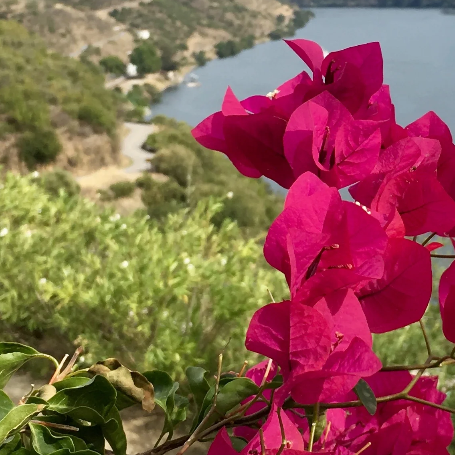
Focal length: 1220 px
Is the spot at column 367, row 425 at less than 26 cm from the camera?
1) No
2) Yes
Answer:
1
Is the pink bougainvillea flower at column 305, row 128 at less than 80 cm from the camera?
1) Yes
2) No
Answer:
1
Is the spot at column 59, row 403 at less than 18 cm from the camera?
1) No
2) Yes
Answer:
1
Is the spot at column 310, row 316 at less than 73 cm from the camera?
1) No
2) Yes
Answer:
2
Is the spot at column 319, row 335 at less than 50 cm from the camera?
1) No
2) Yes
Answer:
2
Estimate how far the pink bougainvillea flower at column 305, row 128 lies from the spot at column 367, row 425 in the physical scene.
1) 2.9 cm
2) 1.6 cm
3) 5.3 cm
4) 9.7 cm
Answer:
4
